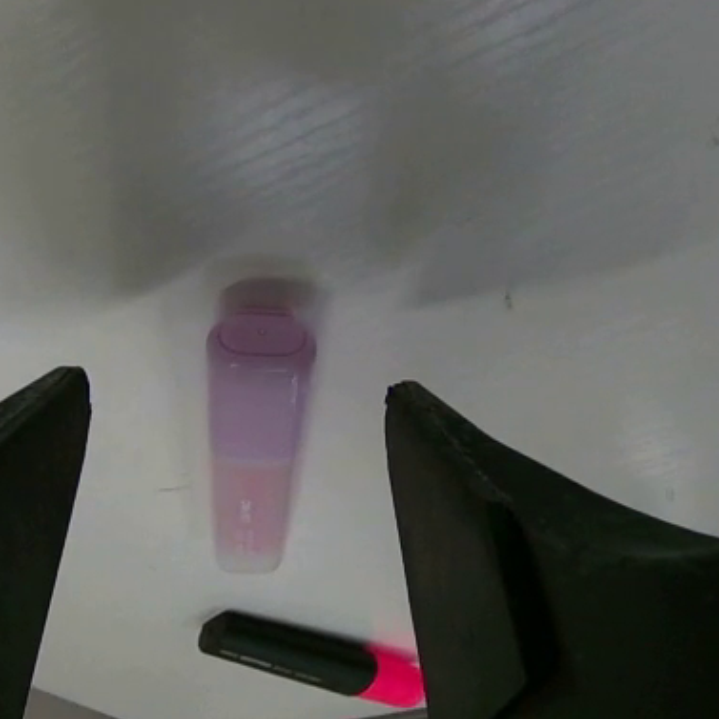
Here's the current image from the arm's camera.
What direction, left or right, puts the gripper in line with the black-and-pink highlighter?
Right
